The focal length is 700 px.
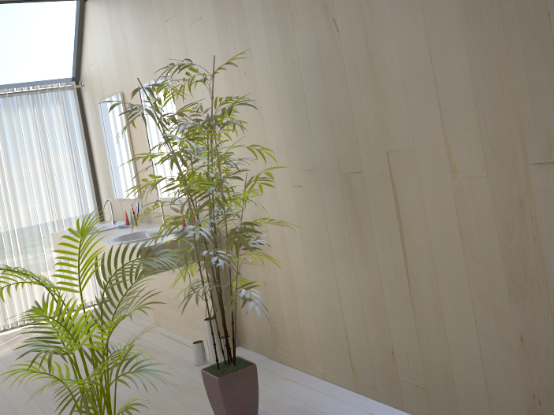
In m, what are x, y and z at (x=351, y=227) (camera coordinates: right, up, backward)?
(0.34, -0.09, -3.25)

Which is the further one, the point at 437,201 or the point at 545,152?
the point at 437,201

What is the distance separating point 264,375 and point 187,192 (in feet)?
4.43

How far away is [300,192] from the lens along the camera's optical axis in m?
3.58

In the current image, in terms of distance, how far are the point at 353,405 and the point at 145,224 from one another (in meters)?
2.83

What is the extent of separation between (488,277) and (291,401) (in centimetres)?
141

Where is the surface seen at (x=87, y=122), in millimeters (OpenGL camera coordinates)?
(-1788, 810, -6666)

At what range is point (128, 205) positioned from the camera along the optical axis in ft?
19.9

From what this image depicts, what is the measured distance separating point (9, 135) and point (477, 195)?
4.93 meters

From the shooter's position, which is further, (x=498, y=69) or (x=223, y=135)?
(x=223, y=135)

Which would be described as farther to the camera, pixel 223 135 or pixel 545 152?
pixel 223 135

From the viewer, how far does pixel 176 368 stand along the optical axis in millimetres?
4422

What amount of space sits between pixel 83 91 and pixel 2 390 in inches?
116

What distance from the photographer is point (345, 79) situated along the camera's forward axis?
305 centimetres

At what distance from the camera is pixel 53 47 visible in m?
15.9

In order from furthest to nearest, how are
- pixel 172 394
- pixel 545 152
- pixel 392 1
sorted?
pixel 172 394 > pixel 392 1 > pixel 545 152

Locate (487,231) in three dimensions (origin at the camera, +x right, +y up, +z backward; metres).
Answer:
(0.76, -0.09, -2.51)

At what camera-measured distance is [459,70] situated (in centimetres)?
245

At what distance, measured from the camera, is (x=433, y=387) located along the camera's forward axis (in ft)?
9.76

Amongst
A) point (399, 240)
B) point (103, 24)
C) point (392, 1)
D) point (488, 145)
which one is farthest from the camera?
point (103, 24)

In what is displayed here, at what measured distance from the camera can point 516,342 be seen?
8.22 feet

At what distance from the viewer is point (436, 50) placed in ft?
8.28

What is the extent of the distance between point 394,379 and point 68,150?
14.2 feet
